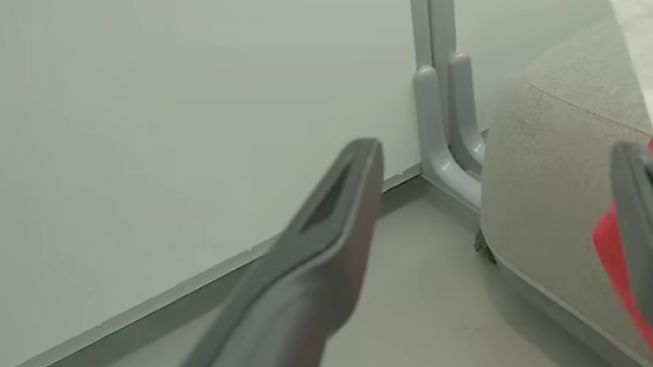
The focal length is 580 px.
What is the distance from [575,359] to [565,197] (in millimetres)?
253

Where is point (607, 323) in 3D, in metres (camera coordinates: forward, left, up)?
(0.530, -0.278, -0.143)

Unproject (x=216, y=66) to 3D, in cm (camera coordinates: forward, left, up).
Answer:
(71.2, 12.2, 13.7)

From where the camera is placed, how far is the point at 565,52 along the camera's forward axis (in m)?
0.579

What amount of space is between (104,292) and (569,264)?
551mm

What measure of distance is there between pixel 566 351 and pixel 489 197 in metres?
0.222

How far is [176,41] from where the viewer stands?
681 millimetres

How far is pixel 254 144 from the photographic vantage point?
778 mm

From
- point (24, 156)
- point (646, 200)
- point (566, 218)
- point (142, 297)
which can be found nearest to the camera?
point (646, 200)

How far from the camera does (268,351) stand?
0.251ft

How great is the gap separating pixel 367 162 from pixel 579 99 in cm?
47.7

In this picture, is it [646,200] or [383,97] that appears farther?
[383,97]

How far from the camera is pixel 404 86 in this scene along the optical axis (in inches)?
33.38

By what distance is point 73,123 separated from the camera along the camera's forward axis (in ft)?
2.207

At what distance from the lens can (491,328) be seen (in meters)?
0.726

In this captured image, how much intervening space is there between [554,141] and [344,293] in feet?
1.603

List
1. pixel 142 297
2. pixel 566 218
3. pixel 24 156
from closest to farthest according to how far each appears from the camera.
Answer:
pixel 566 218
pixel 24 156
pixel 142 297

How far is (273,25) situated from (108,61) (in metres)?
0.182

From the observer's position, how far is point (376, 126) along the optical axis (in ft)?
2.761

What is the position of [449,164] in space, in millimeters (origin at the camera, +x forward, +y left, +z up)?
(890, -192, 31)

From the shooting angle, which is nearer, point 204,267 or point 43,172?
point 43,172

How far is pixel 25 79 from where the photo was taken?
635 mm
